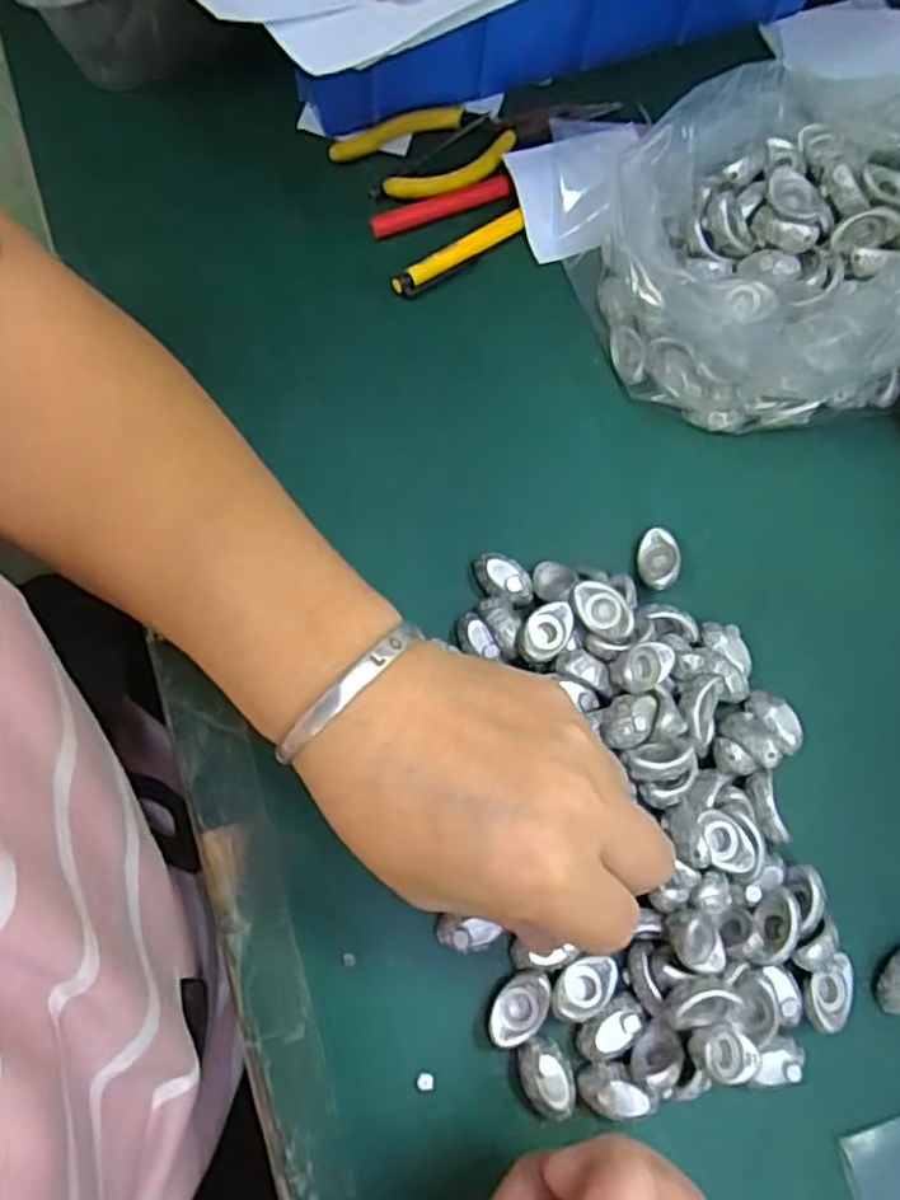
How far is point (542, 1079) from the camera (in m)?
0.267
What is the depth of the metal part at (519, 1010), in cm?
27.8
